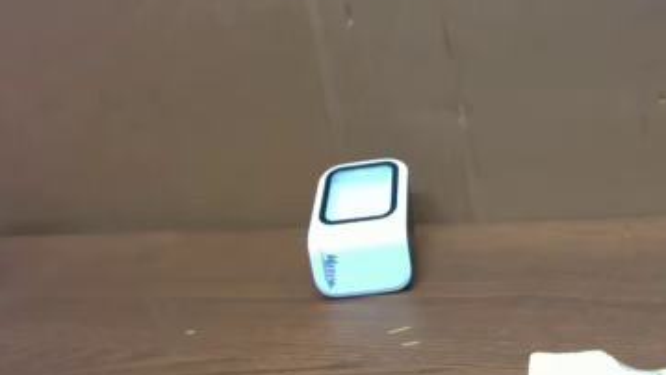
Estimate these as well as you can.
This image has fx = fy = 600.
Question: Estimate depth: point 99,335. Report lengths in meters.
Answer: 0.587 m

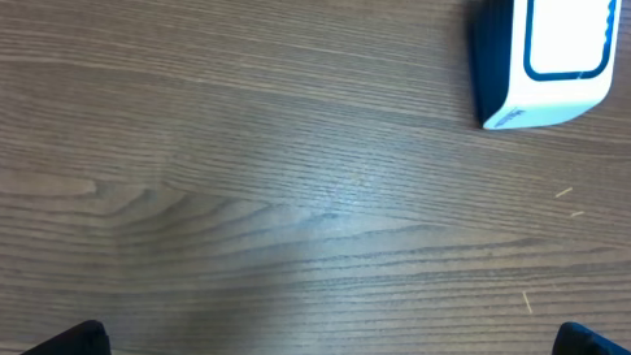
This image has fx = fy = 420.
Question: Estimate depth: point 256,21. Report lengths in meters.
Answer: 0.359 m

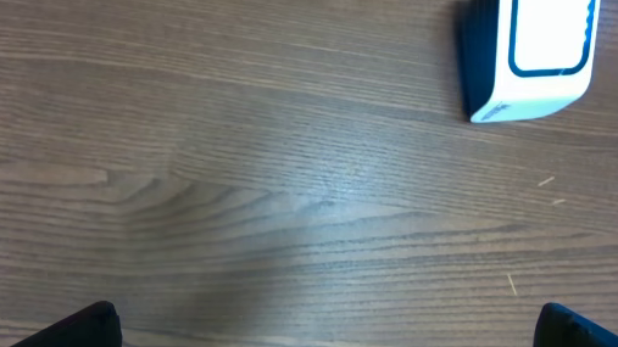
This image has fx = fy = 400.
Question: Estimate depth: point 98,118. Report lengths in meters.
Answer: 0.332 m

